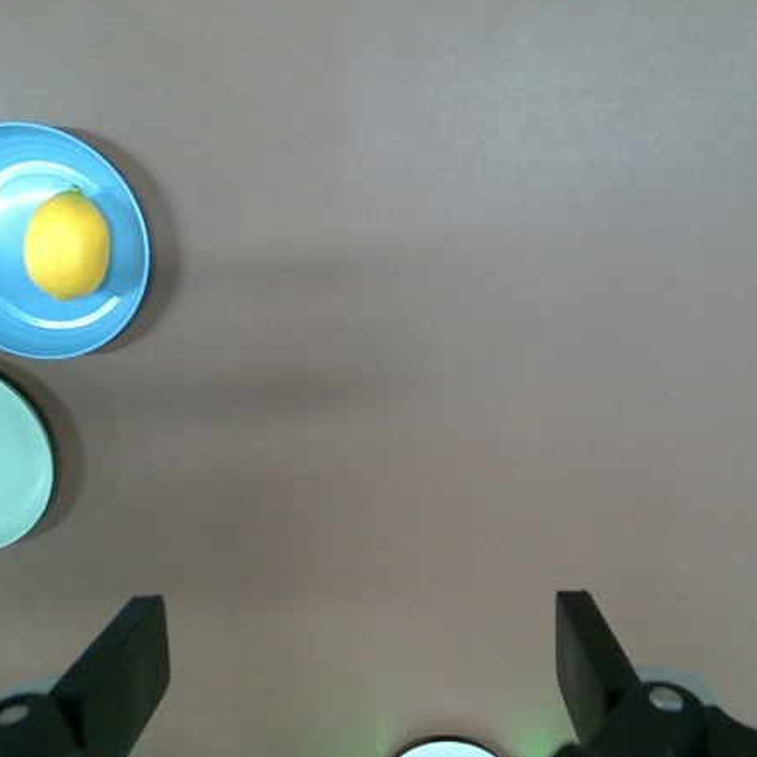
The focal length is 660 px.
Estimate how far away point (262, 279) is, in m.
0.587
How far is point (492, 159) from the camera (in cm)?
55.4
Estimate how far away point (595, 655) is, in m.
0.120
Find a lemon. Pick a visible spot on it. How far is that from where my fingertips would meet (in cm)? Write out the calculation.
Where the fingertips would meet: at (364, 602), depth: about 16.4 cm
Lemon: at (67, 240), depth: about 51.5 cm
Forward = object depth - fingertip depth = 51.5 - 16.4 = 35.1 cm
Right of the fingertips: about -25.6 cm
Down from the fingertips: about -15.5 cm
Distance = sqrt(forward^2 + right^2 + down^2) = sqrt(35.1^2 + (-25.6)^2 + (-15.5)^2) = 46.1 cm
